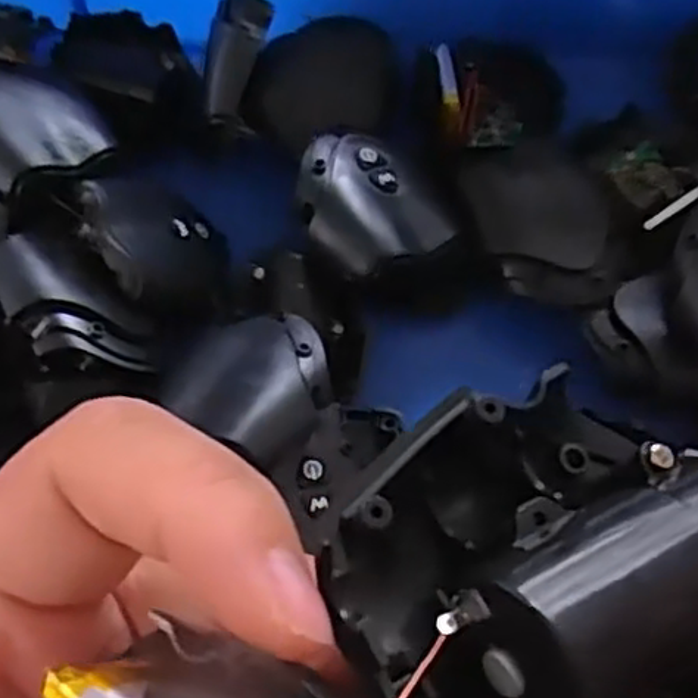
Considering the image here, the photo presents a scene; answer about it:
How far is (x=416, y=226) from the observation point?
32.1 cm

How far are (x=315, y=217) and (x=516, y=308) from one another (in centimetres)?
7.6

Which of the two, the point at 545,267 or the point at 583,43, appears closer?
the point at 545,267

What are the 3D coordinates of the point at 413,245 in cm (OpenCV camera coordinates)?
(2.1, -3.3, 31.8)

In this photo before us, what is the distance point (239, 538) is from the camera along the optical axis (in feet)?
0.333

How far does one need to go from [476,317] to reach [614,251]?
0.051m

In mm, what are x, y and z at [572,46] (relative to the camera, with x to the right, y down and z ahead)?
(81, -109, 368)

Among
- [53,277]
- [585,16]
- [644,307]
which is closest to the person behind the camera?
[53,277]

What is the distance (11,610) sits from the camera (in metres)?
0.122

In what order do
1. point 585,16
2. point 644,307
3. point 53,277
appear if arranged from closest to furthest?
1. point 53,277
2. point 644,307
3. point 585,16

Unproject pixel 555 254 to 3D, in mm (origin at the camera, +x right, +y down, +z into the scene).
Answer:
(70, -31, 331)

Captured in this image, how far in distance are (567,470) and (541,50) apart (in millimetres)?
274

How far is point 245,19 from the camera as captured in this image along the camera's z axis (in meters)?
0.327

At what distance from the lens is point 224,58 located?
32.5cm

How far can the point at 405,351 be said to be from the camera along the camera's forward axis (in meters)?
0.332

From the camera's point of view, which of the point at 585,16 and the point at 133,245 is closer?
the point at 133,245

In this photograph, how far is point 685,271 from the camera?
0.320m

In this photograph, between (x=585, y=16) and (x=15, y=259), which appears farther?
(x=585, y=16)

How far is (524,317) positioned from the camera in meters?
0.334

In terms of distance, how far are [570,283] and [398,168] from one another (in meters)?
0.070

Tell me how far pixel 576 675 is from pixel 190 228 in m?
0.257

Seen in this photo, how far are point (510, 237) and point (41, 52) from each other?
18.8 centimetres

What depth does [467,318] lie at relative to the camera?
1.095ft
